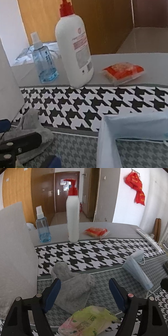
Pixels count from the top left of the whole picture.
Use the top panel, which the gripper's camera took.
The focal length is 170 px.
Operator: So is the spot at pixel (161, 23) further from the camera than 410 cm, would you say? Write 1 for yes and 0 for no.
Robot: 0
